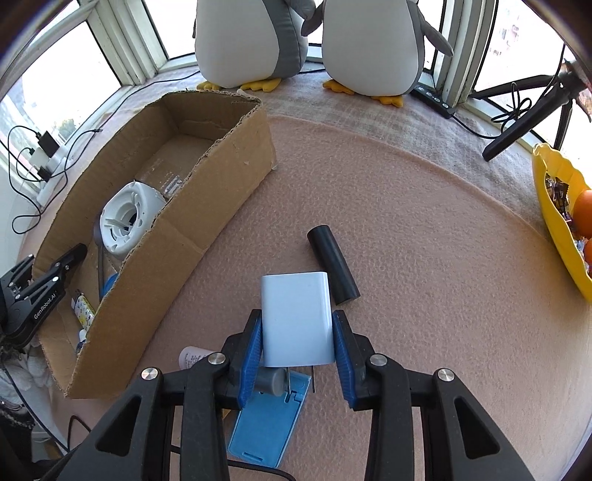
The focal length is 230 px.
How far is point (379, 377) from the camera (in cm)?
6.8
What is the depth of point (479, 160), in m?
0.177
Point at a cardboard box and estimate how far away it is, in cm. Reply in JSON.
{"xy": [180, 159], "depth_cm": 20.3}
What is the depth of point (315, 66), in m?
0.270
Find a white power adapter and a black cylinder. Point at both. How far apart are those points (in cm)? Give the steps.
White power adapter: pixel (295, 301), depth ≈ 11.0 cm
Black cylinder: pixel (328, 252), depth ≈ 14.2 cm
Offset in the image plane ≈ 3.2 cm
Depth offset = 14.2 − 11.0 = 3.2 cm
Total distance = √(offset in the image plane² + depth offset²) = √(3.2² + 3.2²) = 4.5 cm
